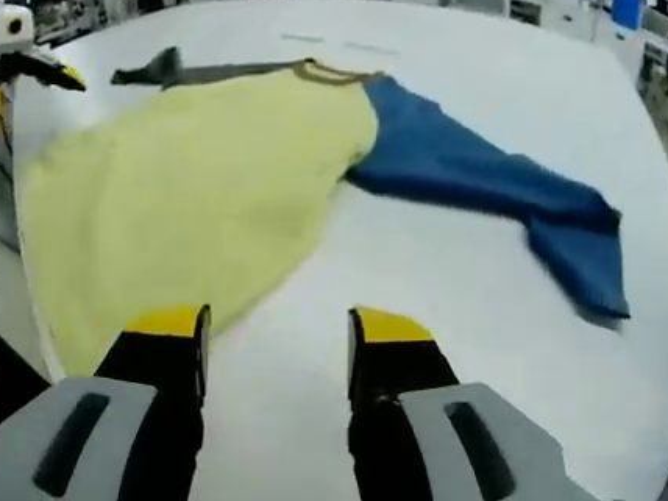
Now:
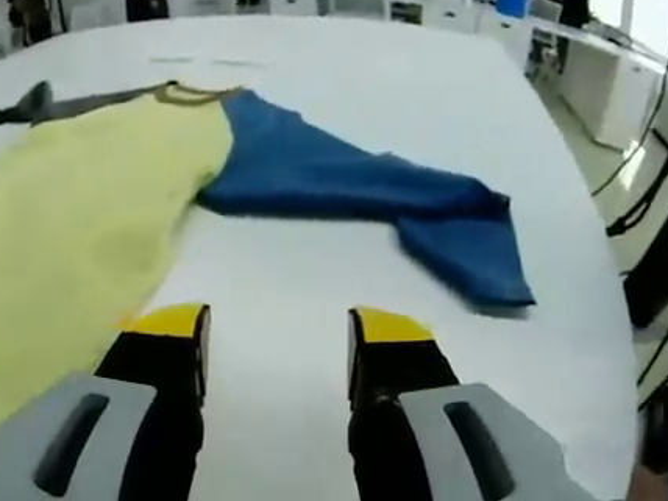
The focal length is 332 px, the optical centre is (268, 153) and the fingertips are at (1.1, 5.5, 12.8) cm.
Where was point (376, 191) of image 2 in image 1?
[510, 189]
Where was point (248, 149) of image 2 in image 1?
[393, 133]
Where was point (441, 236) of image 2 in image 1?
[562, 241]
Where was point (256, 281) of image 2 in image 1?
[401, 262]
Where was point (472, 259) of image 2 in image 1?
[586, 268]
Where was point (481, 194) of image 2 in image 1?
[599, 205]
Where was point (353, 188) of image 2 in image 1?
[489, 183]
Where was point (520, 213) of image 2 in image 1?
[627, 230]
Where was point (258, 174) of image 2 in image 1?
[404, 158]
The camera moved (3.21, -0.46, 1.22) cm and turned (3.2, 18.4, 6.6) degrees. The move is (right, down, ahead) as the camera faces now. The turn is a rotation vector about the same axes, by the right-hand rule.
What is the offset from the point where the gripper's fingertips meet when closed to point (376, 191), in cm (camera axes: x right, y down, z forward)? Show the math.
Same point in image 1: (510, 189)
Lens distortion: too large to triangulate
Depth by eye ≈ 22.1 cm
Right of the camera ≈ 7.5 cm
Down from the camera ≈ 2.6 cm
Offset = (right, down, depth) − fingertips = (7.5, 2.6, 22.1) − (1.1, 5.5, 12.8) = (6.4, -2.9, 9.3) cm
Is that point where the fingertips would close? no
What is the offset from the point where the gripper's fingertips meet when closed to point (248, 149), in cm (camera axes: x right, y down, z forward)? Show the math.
Same point in image 1: (393, 133)
Lens distortion: too large to triangulate
Depth by eye ≈ 28.9 cm
Right of the camera = (x − centre x) × depth ÷ focal length = (248 − 268) × 28.9 ÷ 332 = -1.7 cm
Down from the camera = (y − centre y) × depth ÷ focal length = (149 − 153) × 28.9 ÷ 332 = -0.3 cm
Offset = (right, down, depth) − fingertips = (-1.7, -0.3, 28.9) − (1.1, 5.5, 12.8) = (-2.8, -5.8, 16.1) cm
Is that point where the fingertips would close? no
